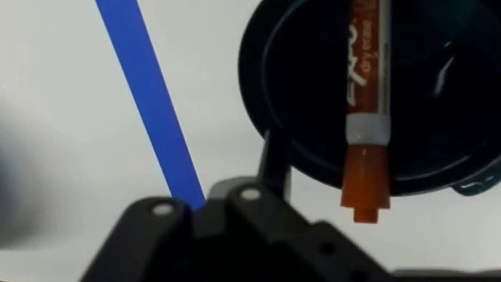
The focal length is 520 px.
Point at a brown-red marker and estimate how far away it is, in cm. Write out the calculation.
Location: (368, 64)
Edges: (346, 99), (390, 99)
Apparent size = 390 - 346 = 44 px
Actual size ≈ 1.6 cm
Distance from the camera = focal length · actual size / apparent size = 520 · 1.6 / 44 = 18.9 cm
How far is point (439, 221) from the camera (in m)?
0.341
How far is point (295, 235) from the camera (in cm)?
9.7
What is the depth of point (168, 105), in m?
0.316
